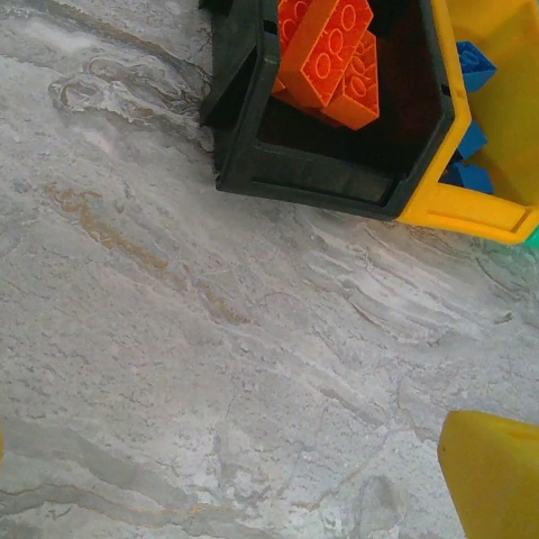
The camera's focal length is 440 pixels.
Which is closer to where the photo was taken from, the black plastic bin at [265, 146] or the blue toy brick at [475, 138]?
The black plastic bin.
